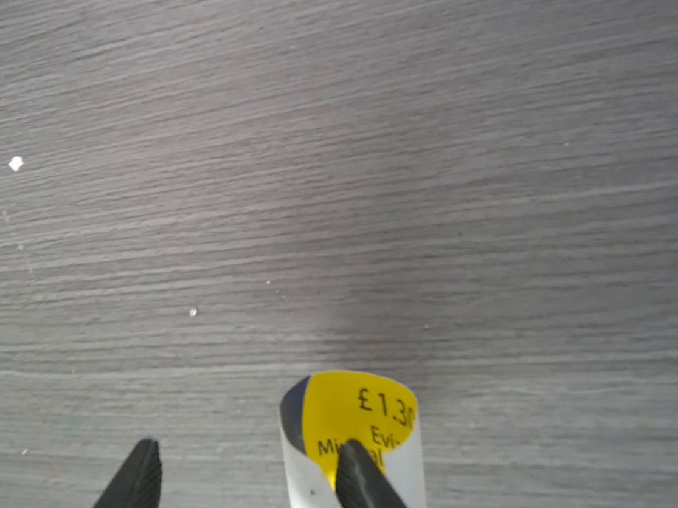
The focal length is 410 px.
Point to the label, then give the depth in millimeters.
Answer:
[357,426], 101 millimeters

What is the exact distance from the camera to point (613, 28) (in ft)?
0.545

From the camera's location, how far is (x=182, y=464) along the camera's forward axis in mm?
155

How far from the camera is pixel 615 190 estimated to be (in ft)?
0.522

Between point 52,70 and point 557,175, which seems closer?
point 557,175

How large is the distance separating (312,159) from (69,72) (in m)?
0.137

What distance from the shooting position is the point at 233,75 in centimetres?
17.5

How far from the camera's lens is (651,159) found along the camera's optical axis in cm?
16.0

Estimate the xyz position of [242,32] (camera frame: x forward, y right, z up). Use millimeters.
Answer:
(178, -45, 96)

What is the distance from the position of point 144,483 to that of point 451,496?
10.8 centimetres

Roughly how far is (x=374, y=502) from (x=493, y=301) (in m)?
0.094

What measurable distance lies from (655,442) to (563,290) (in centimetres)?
4.6

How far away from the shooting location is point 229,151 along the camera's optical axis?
0.170 m

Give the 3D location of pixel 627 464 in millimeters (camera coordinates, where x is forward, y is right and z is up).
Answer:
(149, 84, -58)

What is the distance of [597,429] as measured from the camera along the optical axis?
0.150 metres

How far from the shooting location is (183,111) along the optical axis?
0.174 m
